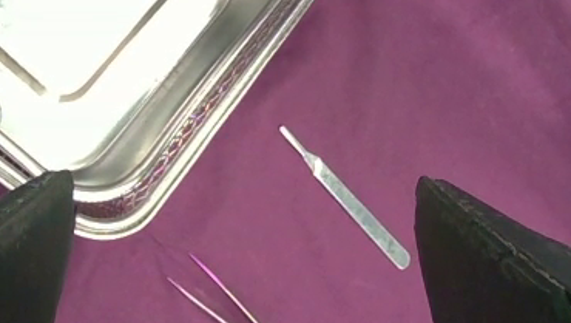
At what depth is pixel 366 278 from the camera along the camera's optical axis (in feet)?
1.31

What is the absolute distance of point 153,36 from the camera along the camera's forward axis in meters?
0.32

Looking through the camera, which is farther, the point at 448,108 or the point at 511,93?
the point at 511,93

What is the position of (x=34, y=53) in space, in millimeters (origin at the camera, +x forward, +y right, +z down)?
(286, -111, -48)

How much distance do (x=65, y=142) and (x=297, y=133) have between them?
12.7cm

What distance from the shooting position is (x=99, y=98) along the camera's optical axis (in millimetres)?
304

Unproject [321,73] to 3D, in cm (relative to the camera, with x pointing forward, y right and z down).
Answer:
(37.6, 2.0, -5.0)

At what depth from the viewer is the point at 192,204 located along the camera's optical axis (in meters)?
0.33

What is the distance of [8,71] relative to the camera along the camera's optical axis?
0.28 m

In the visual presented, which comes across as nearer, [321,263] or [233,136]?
[233,136]

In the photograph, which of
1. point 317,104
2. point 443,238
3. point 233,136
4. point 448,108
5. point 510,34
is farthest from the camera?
point 510,34

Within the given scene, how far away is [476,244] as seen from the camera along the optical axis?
111 mm

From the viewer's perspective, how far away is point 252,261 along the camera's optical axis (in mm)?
354

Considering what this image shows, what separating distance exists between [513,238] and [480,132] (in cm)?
36.0

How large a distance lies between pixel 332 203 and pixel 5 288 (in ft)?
0.93

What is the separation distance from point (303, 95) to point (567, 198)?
248 mm

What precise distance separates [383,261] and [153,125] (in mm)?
175

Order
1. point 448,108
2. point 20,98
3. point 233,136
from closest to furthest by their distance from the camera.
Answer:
point 20,98, point 233,136, point 448,108

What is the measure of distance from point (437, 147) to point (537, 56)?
0.396 feet

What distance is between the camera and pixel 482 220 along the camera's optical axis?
11.2 centimetres

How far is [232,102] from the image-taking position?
0.27 m

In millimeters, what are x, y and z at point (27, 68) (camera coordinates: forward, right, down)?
(285, -114, -41)

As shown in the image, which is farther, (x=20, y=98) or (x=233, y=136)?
(x=233, y=136)
